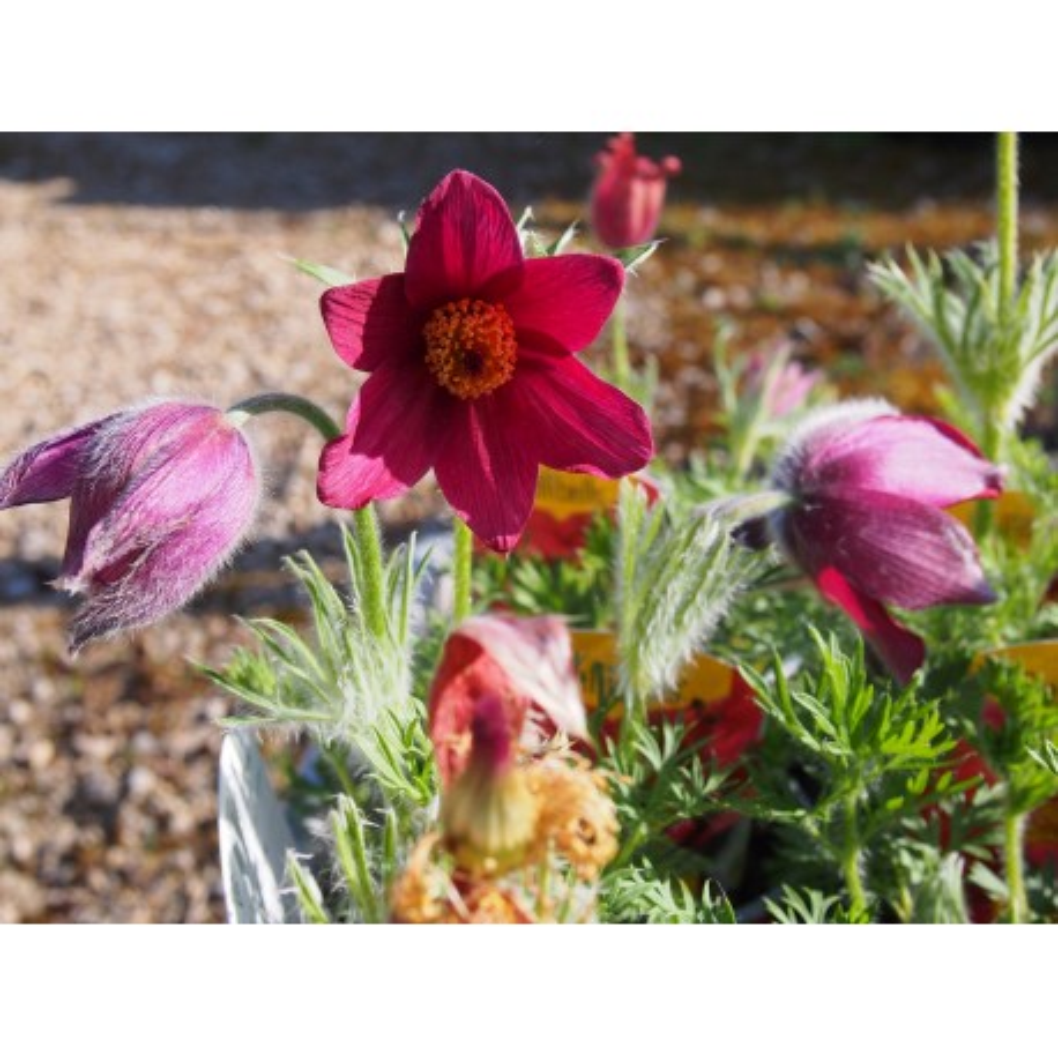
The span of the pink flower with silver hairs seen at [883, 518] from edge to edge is 42 millimetres.
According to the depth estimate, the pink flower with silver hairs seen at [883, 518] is 400 millimetres from the camera.
